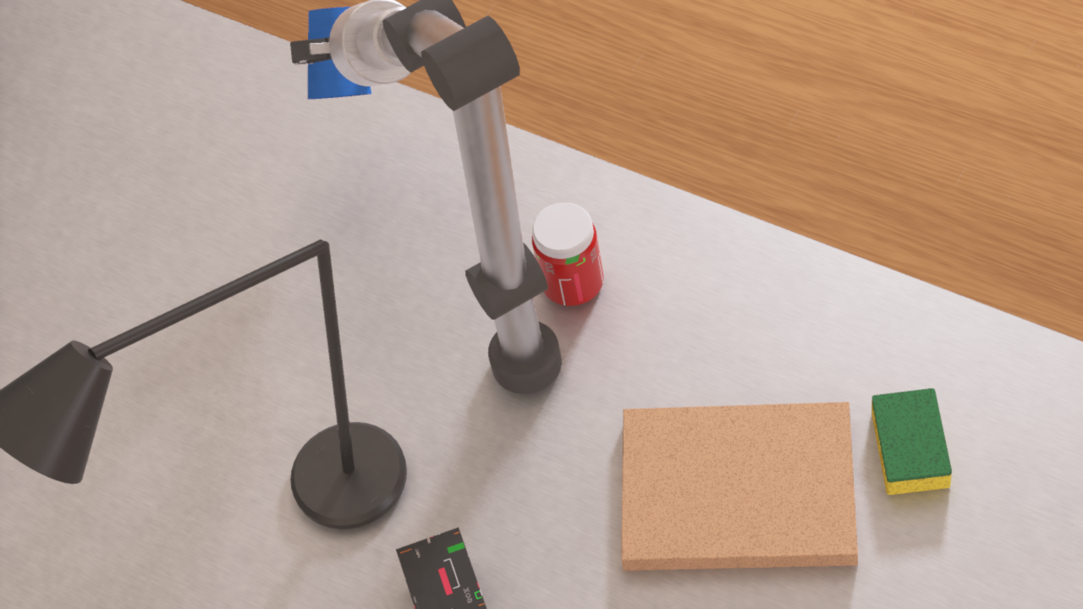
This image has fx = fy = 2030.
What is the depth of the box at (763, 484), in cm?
194.2
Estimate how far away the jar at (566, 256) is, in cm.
220.7
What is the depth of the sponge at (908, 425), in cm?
201.0
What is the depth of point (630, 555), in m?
1.932
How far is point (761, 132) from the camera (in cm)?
306.9
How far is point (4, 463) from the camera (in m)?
2.102
